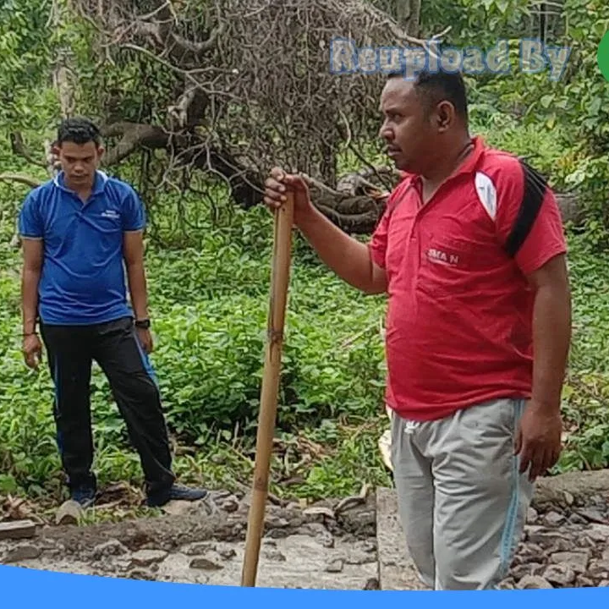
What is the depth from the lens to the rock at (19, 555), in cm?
333.4
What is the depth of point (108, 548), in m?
3.355
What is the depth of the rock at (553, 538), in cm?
327.0
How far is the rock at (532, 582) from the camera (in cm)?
297.1
